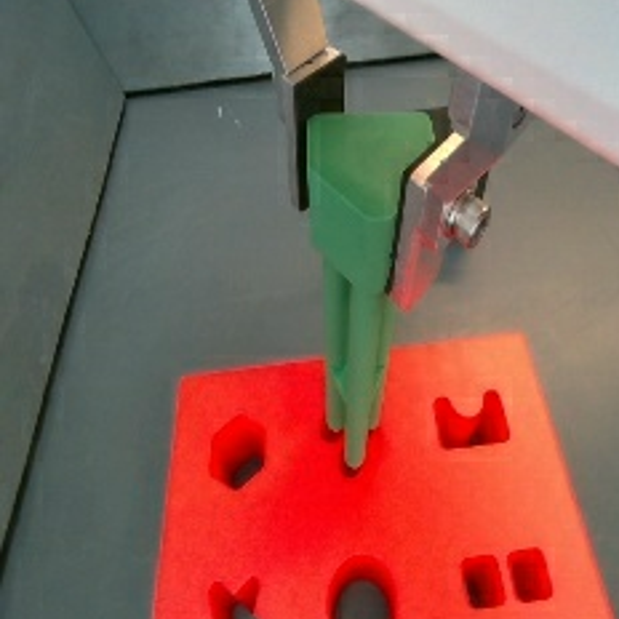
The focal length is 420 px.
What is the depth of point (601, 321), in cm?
33.5
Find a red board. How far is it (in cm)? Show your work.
Location: (473, 532)
Edge pixels: (169, 494), (572, 494)
Apparent size = 572 − 169 = 403 px
Physical size ≈ 22.6 cm
Depth = focal length × physical size / apparent size = 420 × 22.6 / 403 = 23.6 cm
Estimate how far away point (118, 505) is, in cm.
28.8
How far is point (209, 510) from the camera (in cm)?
23.4
